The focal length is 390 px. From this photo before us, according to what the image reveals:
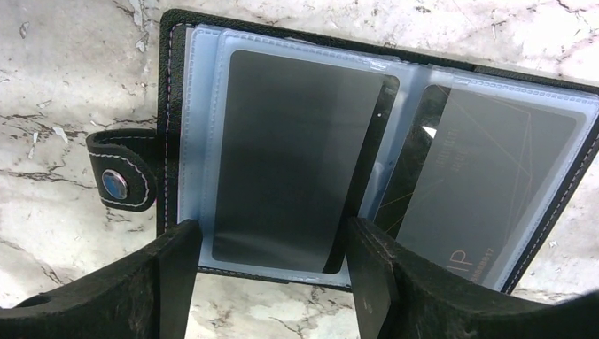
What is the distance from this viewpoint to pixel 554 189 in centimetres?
14.2

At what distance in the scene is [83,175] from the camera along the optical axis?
0.473 ft

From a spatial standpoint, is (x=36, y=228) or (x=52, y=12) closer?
(x=52, y=12)

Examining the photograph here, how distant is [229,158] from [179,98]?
0.026m

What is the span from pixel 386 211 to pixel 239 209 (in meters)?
0.054

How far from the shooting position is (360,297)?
0.409 feet

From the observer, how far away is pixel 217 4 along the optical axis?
12.0 centimetres

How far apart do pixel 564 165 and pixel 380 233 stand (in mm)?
73

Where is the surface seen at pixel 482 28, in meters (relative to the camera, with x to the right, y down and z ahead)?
(0.059, -0.046, 0.126)

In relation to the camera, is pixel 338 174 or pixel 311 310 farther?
pixel 311 310

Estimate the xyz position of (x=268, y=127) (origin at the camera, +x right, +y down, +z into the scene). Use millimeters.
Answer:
(-10, -14, 128)

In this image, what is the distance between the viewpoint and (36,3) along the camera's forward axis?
0.117 meters

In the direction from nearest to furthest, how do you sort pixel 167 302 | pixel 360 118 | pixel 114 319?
pixel 114 319 → pixel 167 302 → pixel 360 118

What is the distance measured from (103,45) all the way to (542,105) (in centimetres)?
14.5

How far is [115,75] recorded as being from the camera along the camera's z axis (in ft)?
0.420

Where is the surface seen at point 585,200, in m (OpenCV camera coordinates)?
(0.117, 0.013, 0.158)

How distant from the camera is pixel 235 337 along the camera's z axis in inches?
7.35

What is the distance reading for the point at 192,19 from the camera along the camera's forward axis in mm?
119

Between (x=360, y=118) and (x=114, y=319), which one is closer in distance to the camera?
(x=114, y=319)

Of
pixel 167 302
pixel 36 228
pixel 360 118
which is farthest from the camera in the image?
pixel 36 228

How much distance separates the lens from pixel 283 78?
0.121 m

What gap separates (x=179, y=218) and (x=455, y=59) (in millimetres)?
113

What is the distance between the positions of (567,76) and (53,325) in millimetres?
161
